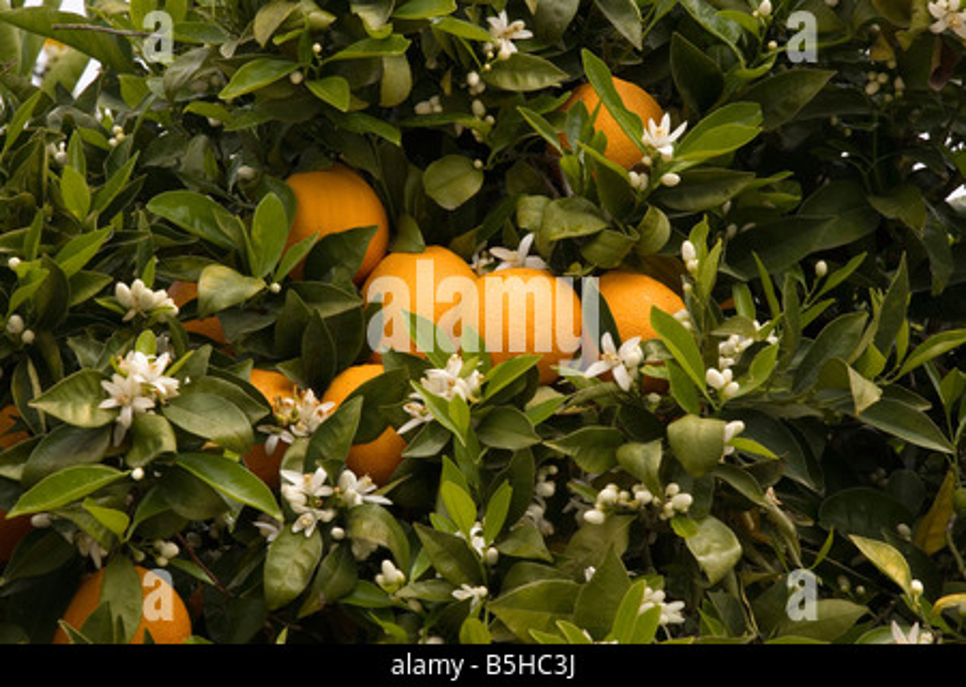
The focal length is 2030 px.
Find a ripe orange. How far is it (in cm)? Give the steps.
Location: (155, 604)
Edges: (67, 606), (189, 617)
Apparent span = sqrt((189 - 67)^2 + (617 - 606)^2) = 122 px
Real span ≈ 7.5 cm
Depth = focal length * real span / apparent span = 2030 * 7.5 / 122 = 124.8 cm
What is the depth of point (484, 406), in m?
1.266
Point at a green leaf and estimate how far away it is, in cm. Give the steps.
Location: (65, 488)
Edges: (7, 514), (121, 471)
Apparent span = sqrt((121 - 7)^2 + (514 - 471)^2) = 122 px
Real span ≈ 7.0 cm
Depth = focal length * real span / apparent span = 2030 * 7.0 / 122 = 116.5 cm
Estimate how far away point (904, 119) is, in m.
1.417
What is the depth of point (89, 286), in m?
1.288
